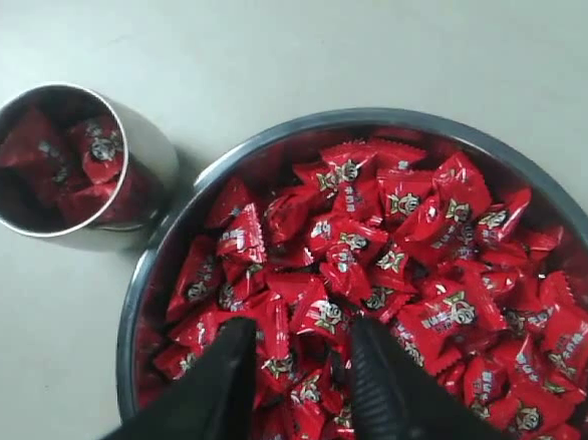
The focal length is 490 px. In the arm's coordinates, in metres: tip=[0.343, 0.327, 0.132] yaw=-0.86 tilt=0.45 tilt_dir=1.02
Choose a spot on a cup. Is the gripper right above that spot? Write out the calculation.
Cup: pixel (153, 150)
Spot straight below the gripper: (336, 303)
Gap right in the image ≈ -0.085 m
Gap up in the image ≈ 0.070 m
Image right, in the arm's axes = (cos(yaw), sin(yaw)) = (cos(-0.86), sin(-0.86)) = (0.652, -0.758)
Image up, in the arm's axes = (-sin(yaw), cos(yaw)) = (0.758, 0.652)
Move = gap right × image right + gap up × image up = -0.085 × (0.652, -0.758) + 0.070 × (0.758, 0.652) = (-0.002, 0.110) m
Goal = tip + move = (0.343, 0.327) + (-0.002, 0.110) = (0.341, 0.437) m
Length of the move = √((-0.002)² + 0.110²) = 0.110 m
Lined up (within 0.02 m)? 0.110 ≥ 0.02, so no
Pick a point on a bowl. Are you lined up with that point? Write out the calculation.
Bowl: pixel (153, 263)
Spot straight below the gripper: (336, 303)
Gap right in the image ≈ -0.087 m
Gap up in the image ≈ 0.018 m
Image right, in the arm's axes = (cos(yaw), sin(yaw)) = (cos(-0.86), sin(-0.86)) = (0.652, -0.758)
Image up, in the arm's axes = (-sin(yaw), cos(yaw)) = (0.758, 0.652)
Move = gap right × image right + gap up × image up = -0.087 × (0.652, -0.758) + 0.018 × (0.758, 0.652) = (-0.043, 0.078) m
Goal = tip + move = (0.343, 0.327) + (-0.043, 0.078) = (0.300, 0.405) m
Length of the move = √((-0.043)² + 0.078²) = 0.089 m
Lined up (within 0.02 m)? 0.089 ≥ 0.02, so no
